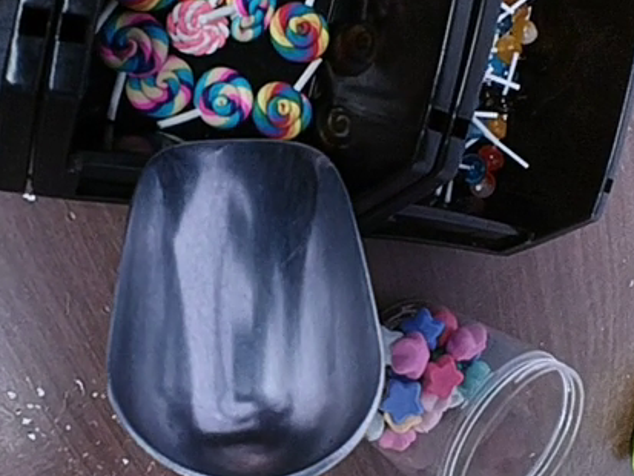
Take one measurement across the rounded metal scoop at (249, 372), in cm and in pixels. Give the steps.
Actual span ≈ 5.8 cm
Edges: (109, 372), (381, 372)
Apparent span = 381 − 109 = 272 px
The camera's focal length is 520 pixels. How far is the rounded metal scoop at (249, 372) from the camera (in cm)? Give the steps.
Distance = focal length × actual span ÷ apparent span = 520 × 5.8 ÷ 272 = 11.1 cm
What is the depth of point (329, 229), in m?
0.13
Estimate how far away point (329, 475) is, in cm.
28.0
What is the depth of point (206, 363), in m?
0.11
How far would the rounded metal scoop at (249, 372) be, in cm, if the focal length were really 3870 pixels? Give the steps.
Distance = focal length × actual span ÷ apparent span = 3870 × 5.8 ÷ 272 = 82.5 cm
